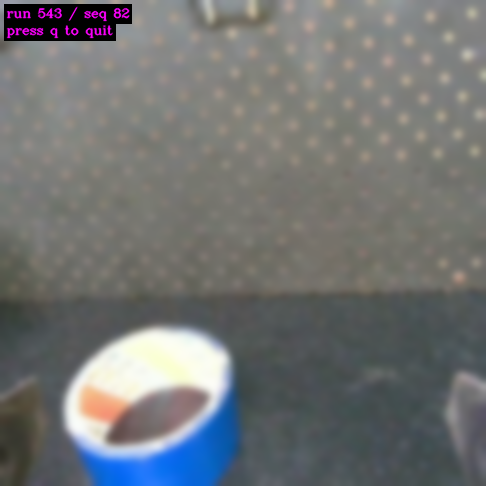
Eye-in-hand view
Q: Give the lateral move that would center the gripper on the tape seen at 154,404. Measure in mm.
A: Left: 62mm.
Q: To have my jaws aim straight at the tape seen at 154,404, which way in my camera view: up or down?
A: Down.
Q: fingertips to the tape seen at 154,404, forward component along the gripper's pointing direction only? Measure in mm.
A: About 130mm.
